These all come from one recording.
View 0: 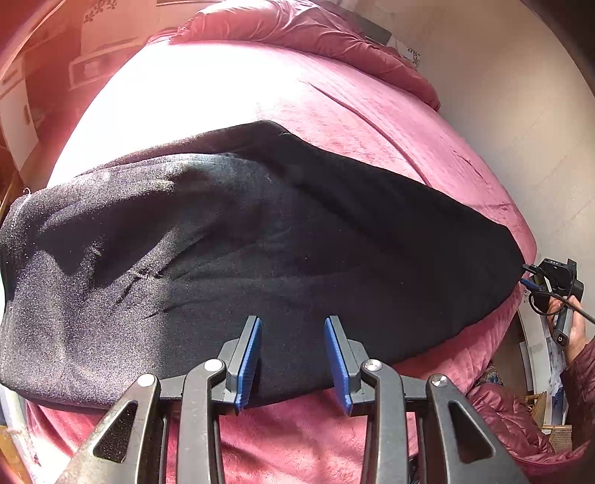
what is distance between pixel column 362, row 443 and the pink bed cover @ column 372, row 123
~597 millimeters
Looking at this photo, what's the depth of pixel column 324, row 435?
~151 millimeters
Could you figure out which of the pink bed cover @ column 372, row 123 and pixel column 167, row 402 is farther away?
the pink bed cover @ column 372, row 123
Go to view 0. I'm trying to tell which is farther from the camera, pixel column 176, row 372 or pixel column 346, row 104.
pixel column 346, row 104
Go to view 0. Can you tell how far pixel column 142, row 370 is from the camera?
~126 millimeters
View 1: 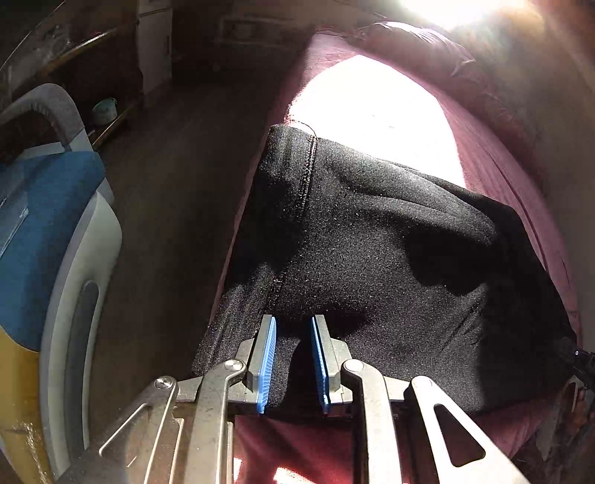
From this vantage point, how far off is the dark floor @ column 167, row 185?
~727 millimeters
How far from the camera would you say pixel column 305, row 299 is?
~130 millimeters
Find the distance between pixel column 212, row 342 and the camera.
~114 millimeters
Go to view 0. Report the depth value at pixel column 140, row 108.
~284 millimeters
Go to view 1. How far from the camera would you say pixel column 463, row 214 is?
~161 millimeters
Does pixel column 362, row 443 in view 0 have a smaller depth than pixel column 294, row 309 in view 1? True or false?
false
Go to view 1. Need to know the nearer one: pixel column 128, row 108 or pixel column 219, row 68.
pixel column 128, row 108
